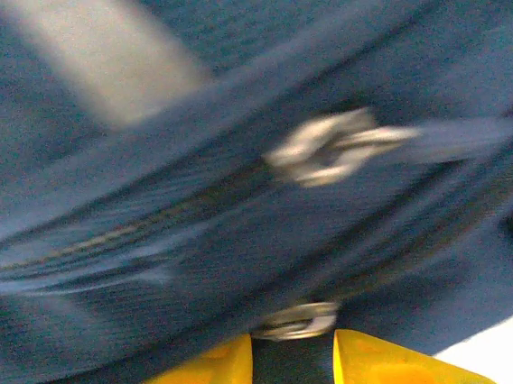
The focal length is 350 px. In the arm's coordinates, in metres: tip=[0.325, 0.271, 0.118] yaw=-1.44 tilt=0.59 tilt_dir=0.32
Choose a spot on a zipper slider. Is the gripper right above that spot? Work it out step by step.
Zipper slider: at (293, 320)
Where the gripper would land: (294, 349)
Gap right in the image ~ 0.000 m
Gap up in the image ~ 0.009 m
Image right, in the arm's axes = (cos(yaw), sin(yaw)) = (cos(-1.44), sin(-1.44)) = (0.130, -0.991)
Image up, in the arm's axes = (-sin(yaw), cos(yaw)) = (0.991, 0.130)
Move = gap right * image right + gap up * image up = 0.000 * (0.130, -0.991) + 0.009 * (0.991, 0.130) = (0.009, 0.001) m
Goal = tip + move = (0.325, 0.271) + (0.009, 0.001) = (0.334, 0.272) m
Distance to move = sqrt(0.009**2 + 0.001**2) = 0.009 m
Lined up (within 0.02 m)? 0.009 < 0.02, so yes
